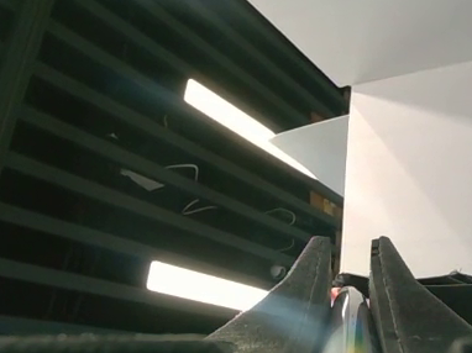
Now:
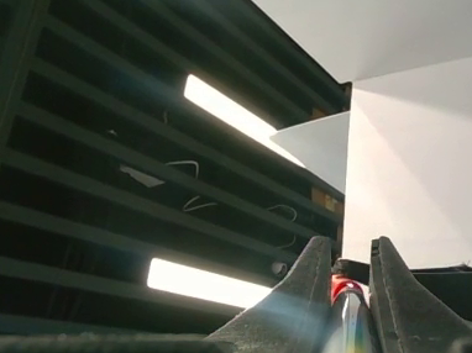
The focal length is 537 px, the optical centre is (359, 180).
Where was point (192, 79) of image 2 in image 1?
[192, 83]
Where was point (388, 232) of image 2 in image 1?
[387, 233]
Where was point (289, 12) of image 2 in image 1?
[290, 18]
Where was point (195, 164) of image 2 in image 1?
[195, 168]
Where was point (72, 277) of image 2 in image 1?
[72, 279]
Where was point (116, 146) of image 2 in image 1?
[117, 149]
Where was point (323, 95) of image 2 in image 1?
[321, 99]
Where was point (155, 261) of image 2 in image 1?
[154, 263]
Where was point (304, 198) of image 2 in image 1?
[302, 201]
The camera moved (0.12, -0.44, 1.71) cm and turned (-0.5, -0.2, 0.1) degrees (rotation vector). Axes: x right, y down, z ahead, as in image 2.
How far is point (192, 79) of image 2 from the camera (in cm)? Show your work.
In image 1: (192, 83)
Lens distortion: small
Corrected for the turn = (192, 83) rotated by (0.5, 0.2, -0.1) degrees = (194, 79)
Shift in x = 194 - 192 = 2 px, too small to triangulate
Depth by eye ~ 217.9 cm
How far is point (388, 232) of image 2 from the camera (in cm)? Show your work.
In image 1: (387, 233)
Lens distortion: small
Corrected for the turn = (387, 233) rotated by (0.5, 0.2, -0.1) degrees = (389, 228)
Shift in y = 228 - 232 = -4 px, too small to triangulate
Depth by eye ~ 83.0 cm
